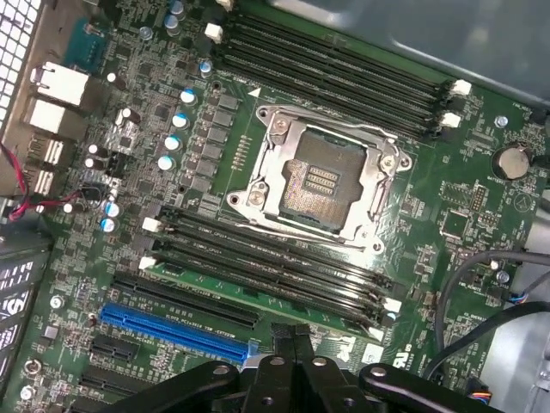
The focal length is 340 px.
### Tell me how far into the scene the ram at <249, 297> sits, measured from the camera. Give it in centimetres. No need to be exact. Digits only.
19

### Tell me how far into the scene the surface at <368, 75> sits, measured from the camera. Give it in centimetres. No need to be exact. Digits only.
21

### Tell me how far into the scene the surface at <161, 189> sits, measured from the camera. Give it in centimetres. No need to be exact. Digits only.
21

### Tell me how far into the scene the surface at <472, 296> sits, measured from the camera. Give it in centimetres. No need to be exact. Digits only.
22

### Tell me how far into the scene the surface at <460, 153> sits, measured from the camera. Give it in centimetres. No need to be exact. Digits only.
22

